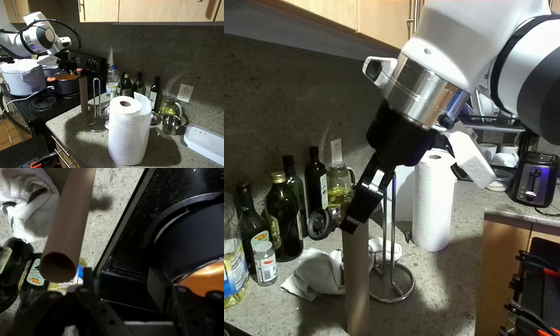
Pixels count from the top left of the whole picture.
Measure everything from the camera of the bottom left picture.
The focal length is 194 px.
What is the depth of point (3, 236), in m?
0.553
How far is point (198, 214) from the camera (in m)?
0.359
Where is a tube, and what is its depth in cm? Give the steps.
Pixel: (72, 217)
Endpoints: (55, 217), (85, 224)
Size in pixels = sqrt((85 - 55)^2 + (224 - 217)^2) = 31 px
Physical size ≈ 3.7 cm
Depth = focal length * physical size / size in pixels = 194 * 3.7 / 31 = 23.2 cm
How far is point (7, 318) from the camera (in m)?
0.513
